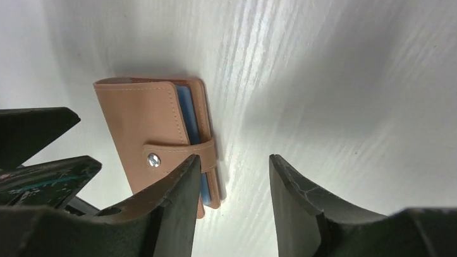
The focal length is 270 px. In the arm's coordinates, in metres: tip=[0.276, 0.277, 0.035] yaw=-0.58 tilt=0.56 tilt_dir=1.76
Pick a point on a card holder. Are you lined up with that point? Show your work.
Card holder: pixel (140, 102)
Spot straight below the gripper: (253, 135)
Gap right in the picture ≈ -0.065 m
Gap up in the picture ≈ 0.021 m
Picture right, in the arm's axes = (cos(yaw), sin(yaw)) = (cos(-0.58), sin(-0.58)) = (0.836, -0.548)
Picture up, in the arm's axes = (-sin(yaw), cos(yaw)) = (0.548, 0.836)
Move = gap right · picture right + gap up · picture up = -0.065 · (0.836, -0.548) + 0.021 · (0.548, 0.836) = (-0.043, 0.053) m
Target = tip + move = (0.276, 0.277) + (-0.043, 0.053) = (0.233, 0.330) m
Distance to move = √((-0.043)² + 0.053²) = 0.068 m
Lined up (within 0.02 m)? 0.068 ≥ 0.02, so no
